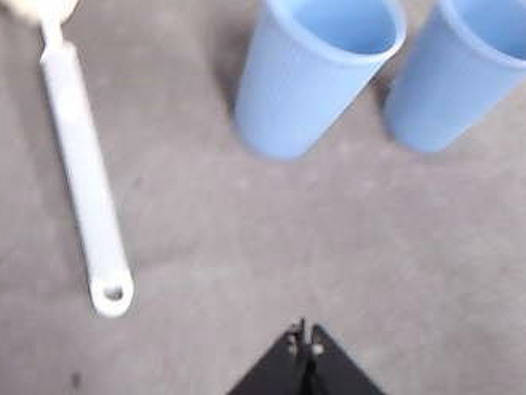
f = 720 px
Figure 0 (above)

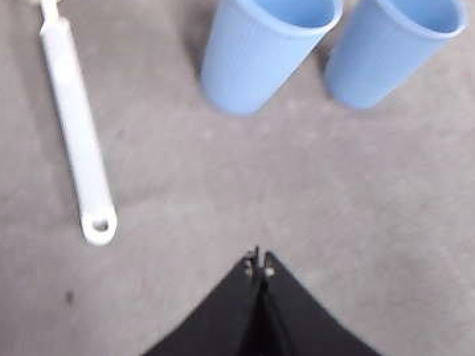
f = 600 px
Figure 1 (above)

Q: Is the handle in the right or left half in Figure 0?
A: left
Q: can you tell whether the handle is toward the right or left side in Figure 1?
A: left
